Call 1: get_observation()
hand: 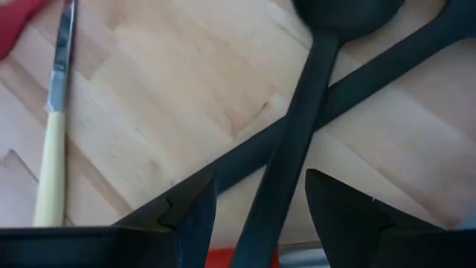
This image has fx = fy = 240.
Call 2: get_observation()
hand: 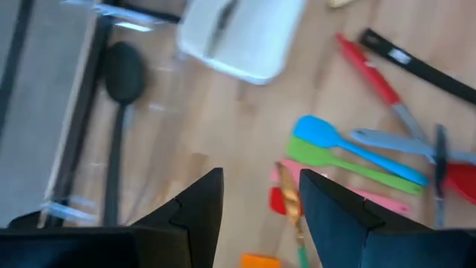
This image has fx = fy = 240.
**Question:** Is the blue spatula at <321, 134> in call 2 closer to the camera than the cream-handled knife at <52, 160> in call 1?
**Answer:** no

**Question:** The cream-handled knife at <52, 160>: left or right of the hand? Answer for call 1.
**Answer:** left

